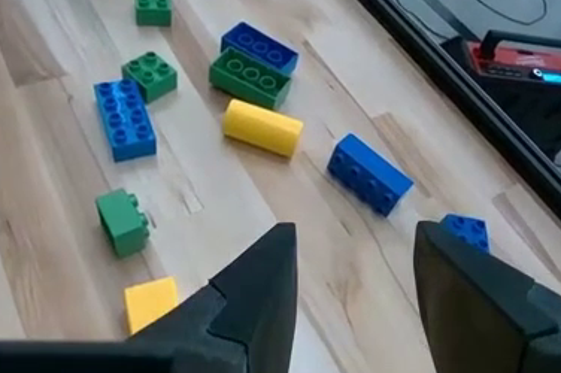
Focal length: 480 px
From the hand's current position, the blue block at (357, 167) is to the right.
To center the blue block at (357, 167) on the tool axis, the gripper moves 2.9 centimetres right and 7.9 centimetres down.
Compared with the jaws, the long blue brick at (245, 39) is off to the left.
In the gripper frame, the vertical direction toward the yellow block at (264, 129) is down.
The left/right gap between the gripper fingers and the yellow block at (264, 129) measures 4.3 centimetres left.
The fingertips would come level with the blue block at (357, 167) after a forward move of 25.3 centimetres.
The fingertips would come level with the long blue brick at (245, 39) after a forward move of 35.8 centimetres.
